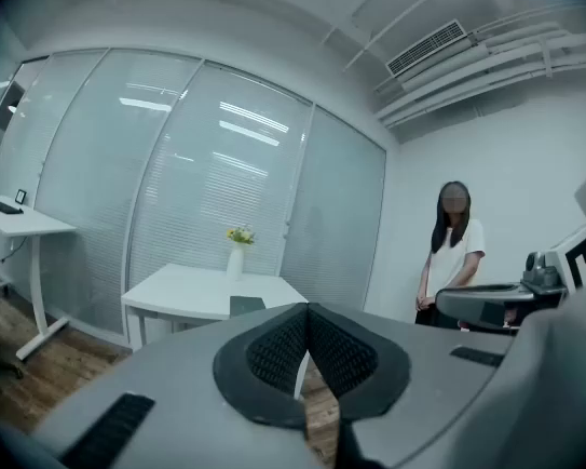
How far is the spot at 369,114 away from the spot at 194,157? (in feet)
=> 6 feet
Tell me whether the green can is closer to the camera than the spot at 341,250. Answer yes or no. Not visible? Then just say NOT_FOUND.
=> NOT_FOUND
What's the as-the-crow-flies distance from the spot at 404,312 to the spot at 360,133? (in feet)
=> 6 feet
Give a pixel on the notebook, and its distance along the optical axis in feet. Not visible? Then just say NOT_FOUND.
=> 246,304, 2 feet
